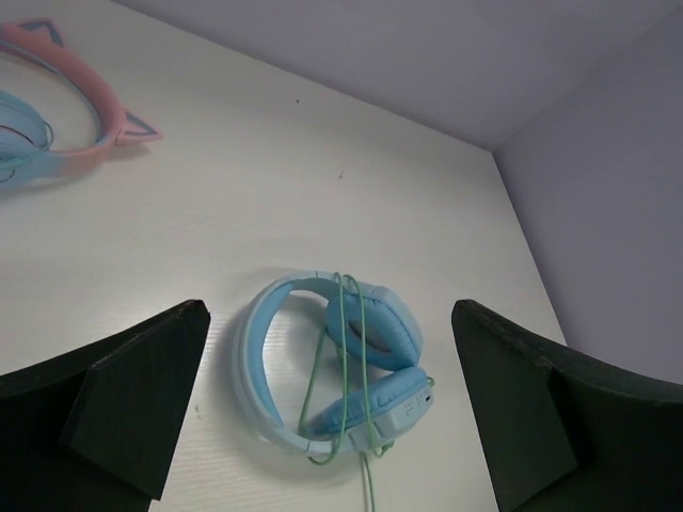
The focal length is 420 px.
Q1. Please tell me the depth of the headphones at (280, 368) as seen from the camera. Use cm.
A1. 43

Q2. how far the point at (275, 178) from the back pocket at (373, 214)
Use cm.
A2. not in this picture

Q3. Determine the distance from the point at (247, 94) to the point at (492, 157). Use cm.
A3. 59

